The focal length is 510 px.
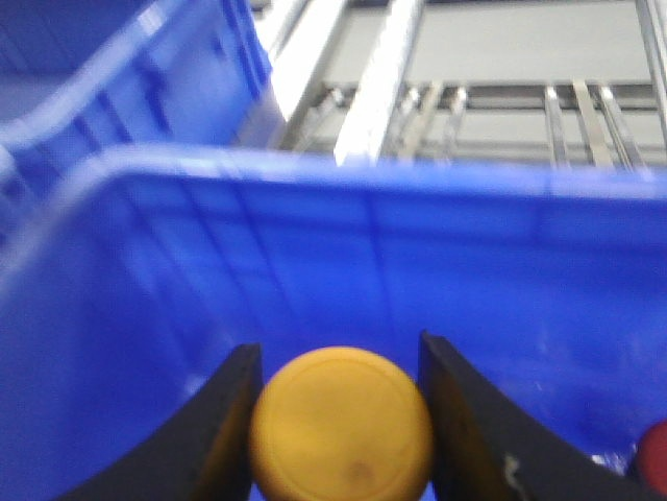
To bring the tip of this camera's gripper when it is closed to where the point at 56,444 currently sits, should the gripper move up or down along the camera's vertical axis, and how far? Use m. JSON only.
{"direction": "down", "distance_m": 0.062}

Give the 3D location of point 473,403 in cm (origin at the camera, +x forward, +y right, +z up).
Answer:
(8.4, 2.3, -2.7)

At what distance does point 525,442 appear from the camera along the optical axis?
73mm

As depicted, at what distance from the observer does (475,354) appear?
12.33 inches

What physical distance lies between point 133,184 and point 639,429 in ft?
0.989

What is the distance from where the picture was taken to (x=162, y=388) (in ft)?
1.040

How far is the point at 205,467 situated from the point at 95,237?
20.8 cm

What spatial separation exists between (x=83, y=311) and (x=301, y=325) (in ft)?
0.450

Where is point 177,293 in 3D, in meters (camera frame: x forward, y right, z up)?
(0.319, -0.095, -0.034)

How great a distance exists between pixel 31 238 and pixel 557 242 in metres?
0.229

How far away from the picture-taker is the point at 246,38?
50.3 centimetres

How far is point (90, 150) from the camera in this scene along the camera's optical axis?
32.3cm

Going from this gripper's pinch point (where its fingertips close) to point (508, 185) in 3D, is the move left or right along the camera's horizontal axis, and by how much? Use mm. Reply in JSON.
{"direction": "right", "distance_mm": 68}

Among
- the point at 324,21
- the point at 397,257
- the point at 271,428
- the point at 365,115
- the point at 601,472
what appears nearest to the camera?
the point at 601,472

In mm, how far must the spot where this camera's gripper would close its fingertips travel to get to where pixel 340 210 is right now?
131

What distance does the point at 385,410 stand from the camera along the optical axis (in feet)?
0.318

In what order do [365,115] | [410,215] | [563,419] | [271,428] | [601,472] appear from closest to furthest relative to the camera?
[601,472] → [271,428] → [410,215] → [563,419] → [365,115]

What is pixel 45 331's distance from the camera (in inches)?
8.92

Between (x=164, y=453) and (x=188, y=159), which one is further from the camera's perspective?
(x=188, y=159)

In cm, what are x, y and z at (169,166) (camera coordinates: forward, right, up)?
(24.9, -7.8, 3.5)

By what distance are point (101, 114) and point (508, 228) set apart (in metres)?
0.256

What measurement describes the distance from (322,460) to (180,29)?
0.377 meters

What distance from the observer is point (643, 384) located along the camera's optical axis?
0.294 meters

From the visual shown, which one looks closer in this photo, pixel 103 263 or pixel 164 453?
pixel 164 453

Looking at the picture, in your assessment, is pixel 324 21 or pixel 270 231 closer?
pixel 270 231

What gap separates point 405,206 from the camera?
0.227 metres

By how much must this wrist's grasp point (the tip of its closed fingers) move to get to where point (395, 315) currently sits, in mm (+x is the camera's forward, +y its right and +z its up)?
(184, 35, -13)
